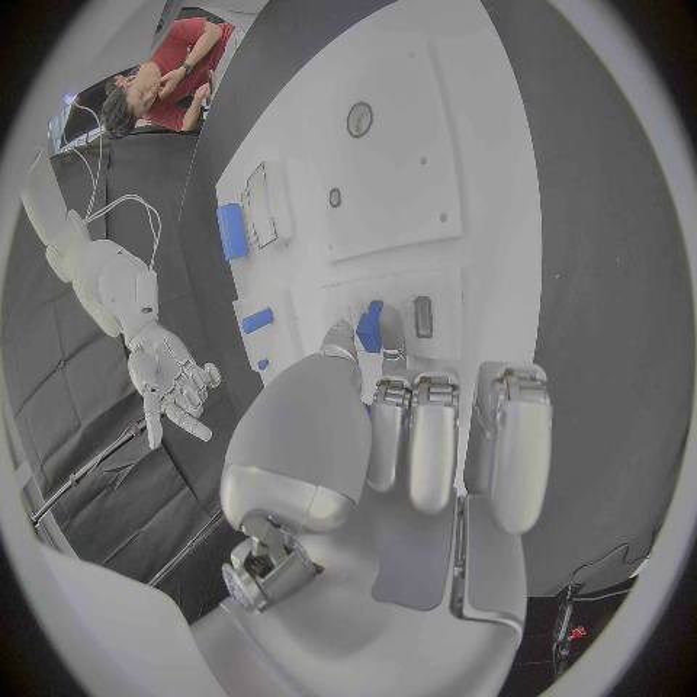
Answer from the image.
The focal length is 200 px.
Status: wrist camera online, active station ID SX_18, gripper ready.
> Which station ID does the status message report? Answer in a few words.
SX_18
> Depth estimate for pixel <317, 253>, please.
approx. 17.5 centimetres
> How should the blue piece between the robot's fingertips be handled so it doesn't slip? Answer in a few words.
Pinch it firmly and move slowly.
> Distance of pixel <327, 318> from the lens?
approx. 18.5 centimetres
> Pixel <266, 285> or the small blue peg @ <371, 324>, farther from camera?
pixel <266, 285>
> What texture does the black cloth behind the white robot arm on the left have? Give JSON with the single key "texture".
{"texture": "creased"}
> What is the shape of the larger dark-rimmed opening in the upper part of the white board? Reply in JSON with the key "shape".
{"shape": "round"}
